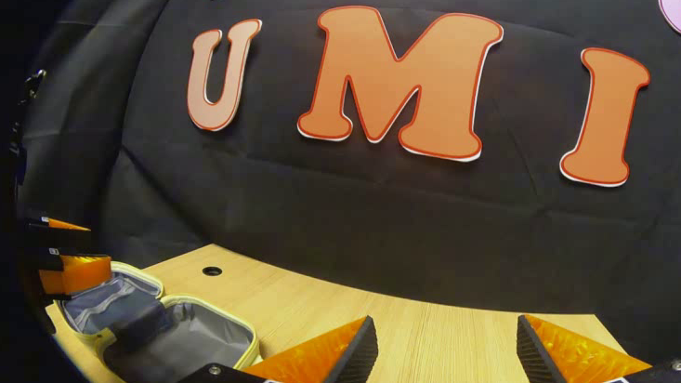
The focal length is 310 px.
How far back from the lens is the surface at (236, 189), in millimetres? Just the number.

717

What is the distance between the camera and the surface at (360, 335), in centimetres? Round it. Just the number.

13

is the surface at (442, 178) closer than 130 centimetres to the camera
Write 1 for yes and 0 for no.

1

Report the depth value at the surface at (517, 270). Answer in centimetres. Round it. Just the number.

51

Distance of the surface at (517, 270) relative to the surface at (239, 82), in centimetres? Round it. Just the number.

79

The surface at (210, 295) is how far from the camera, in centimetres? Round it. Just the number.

59

